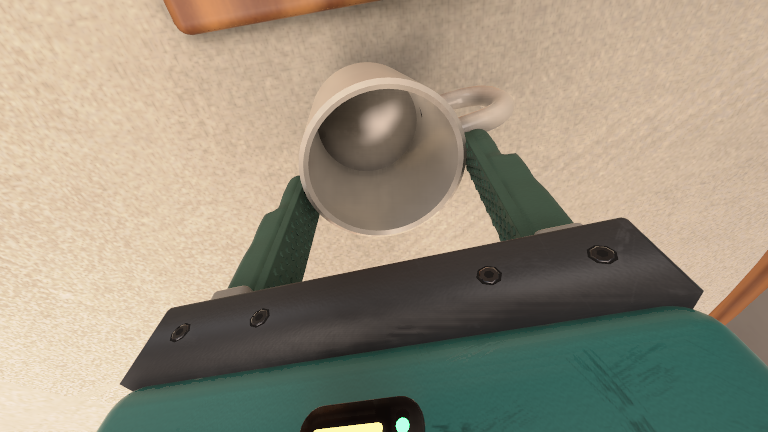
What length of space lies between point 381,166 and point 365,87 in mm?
97

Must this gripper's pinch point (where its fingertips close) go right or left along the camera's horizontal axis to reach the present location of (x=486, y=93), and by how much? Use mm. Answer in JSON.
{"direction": "right", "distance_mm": 53}

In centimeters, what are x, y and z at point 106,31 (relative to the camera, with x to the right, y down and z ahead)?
(-18.1, -12.0, 19.4)

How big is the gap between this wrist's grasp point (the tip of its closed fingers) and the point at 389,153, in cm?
5.7

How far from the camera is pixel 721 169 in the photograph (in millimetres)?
303

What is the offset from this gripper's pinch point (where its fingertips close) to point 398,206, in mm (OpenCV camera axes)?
(7, 18, 17)

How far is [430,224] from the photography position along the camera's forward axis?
31.0 centimetres

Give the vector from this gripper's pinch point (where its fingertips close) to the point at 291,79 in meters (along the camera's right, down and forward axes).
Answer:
(-0.070, -0.078, 0.069)

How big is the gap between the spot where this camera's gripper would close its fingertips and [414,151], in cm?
5.0

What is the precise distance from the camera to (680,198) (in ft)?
1.051

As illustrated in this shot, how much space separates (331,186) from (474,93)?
0.314ft

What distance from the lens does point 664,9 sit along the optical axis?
0.215 m

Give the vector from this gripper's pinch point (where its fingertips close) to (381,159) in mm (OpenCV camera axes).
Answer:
(-3, -16, 54)

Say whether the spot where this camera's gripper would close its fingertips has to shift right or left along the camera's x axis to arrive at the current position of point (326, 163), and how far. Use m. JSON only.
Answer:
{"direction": "left", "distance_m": 0.037}

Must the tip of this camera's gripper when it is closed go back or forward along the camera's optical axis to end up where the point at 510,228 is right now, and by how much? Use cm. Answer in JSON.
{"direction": "back", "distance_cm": 6.3}

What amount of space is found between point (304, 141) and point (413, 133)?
0.319 ft

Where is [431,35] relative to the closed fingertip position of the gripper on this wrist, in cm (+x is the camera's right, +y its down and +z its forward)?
(3.2, -10.6, 6.0)

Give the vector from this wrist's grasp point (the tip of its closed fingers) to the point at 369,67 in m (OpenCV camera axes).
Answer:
(-0.009, -0.050, -0.004)

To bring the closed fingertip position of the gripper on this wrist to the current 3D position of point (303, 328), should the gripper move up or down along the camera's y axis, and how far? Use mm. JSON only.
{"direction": "down", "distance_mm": 46}

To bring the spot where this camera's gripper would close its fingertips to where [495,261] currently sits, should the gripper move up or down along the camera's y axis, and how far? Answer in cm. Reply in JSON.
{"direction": "down", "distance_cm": 3.2}
